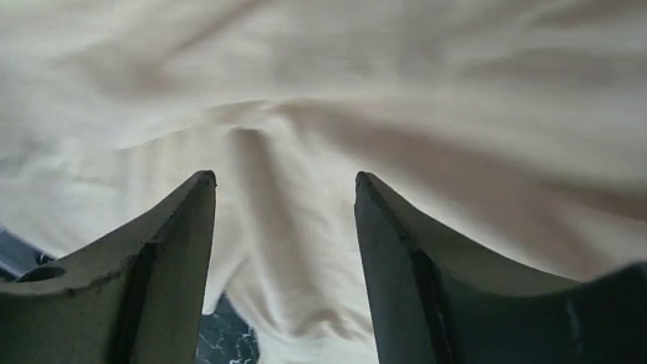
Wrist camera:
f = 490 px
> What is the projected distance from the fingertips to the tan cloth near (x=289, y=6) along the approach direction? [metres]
The fingertips would draw level with the tan cloth near (x=289, y=6) after a forward move of 0.077 metres.
